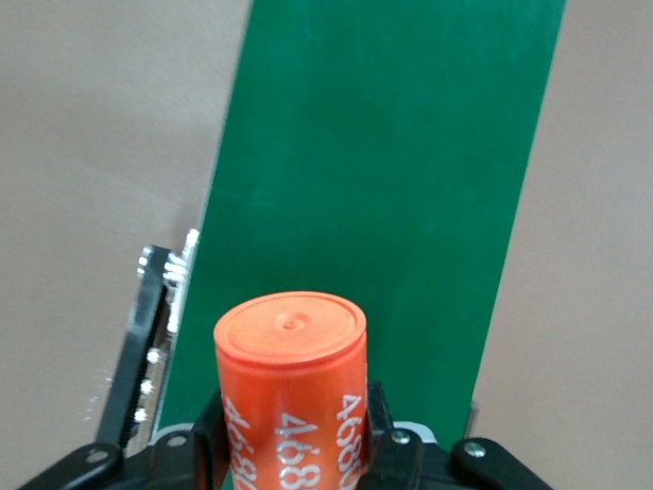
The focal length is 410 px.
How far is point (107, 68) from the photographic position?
0.778 ft

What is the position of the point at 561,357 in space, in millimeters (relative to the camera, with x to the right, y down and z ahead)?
(171, 82, 297)

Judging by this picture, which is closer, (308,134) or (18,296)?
(308,134)

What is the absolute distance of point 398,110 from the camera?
197 mm

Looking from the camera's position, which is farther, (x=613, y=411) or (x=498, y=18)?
(x=613, y=411)

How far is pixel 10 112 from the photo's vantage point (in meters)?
0.230

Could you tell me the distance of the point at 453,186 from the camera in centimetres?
20.2

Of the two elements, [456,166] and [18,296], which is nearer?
[456,166]

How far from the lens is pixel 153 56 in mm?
241

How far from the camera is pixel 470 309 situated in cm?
20.6

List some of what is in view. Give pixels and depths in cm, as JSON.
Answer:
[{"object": "long dark-green conveyor belt", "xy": [387, 147], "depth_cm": 19.7}, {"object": "orange cylinder", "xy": [290, 382], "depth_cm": 11.0}]

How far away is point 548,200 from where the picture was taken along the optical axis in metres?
0.290

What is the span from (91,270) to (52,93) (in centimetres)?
10.3

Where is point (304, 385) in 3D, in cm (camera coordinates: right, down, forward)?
(-0.6, 3.8, 11.1)

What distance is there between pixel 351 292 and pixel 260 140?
0.270ft

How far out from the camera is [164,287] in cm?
20.8

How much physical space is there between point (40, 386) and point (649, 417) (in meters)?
0.425

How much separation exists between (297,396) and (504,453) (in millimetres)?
56
